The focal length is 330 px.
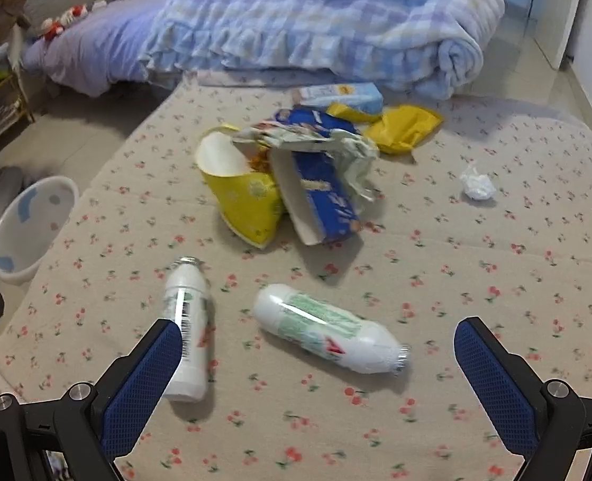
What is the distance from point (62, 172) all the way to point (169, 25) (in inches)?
29.14

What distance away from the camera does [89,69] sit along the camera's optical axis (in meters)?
0.89

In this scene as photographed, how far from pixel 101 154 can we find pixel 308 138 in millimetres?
987

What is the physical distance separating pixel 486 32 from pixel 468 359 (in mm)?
436

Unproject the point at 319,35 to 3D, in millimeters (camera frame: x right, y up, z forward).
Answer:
(29, 292, 400)

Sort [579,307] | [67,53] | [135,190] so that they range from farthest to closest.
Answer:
1. [67,53]
2. [135,190]
3. [579,307]

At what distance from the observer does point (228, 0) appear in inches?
18.43

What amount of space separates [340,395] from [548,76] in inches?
79.87

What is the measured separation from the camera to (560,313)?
22.7 centimetres

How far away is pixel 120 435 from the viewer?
6.4cm

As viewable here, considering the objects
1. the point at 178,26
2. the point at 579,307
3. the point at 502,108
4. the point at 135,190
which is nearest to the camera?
the point at 579,307

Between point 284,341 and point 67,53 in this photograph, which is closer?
point 284,341

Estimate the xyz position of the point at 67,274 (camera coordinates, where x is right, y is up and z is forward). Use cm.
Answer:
(-25.3, -3.9, 29.5)

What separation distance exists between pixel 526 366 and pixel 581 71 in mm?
1992

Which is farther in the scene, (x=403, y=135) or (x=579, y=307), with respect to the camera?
(x=403, y=135)

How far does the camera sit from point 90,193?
368 mm

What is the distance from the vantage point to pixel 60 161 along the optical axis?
3.174 feet

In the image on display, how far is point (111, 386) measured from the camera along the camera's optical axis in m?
0.07

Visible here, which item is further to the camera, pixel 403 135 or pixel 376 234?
pixel 403 135

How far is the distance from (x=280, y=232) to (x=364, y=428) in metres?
0.19

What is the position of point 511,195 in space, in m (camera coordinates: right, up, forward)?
(0.249, 0.051, 0.316)

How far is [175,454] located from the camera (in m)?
0.19

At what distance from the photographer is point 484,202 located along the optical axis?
31.4 centimetres
